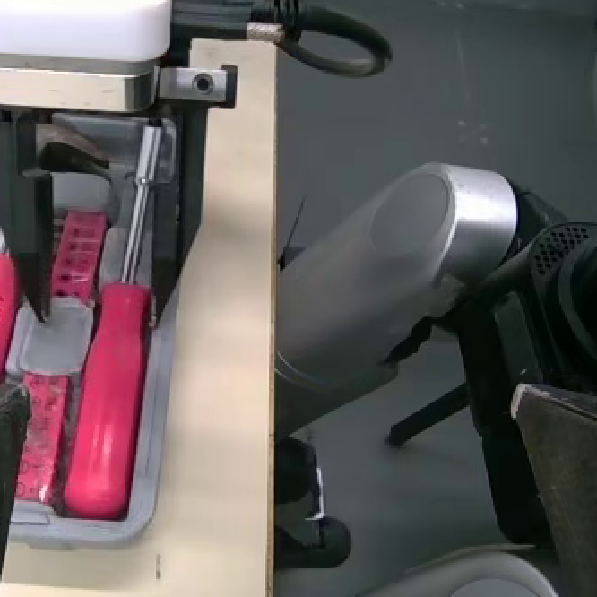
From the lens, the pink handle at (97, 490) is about 22.3 cm away.
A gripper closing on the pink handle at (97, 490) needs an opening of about 2.0 cm.
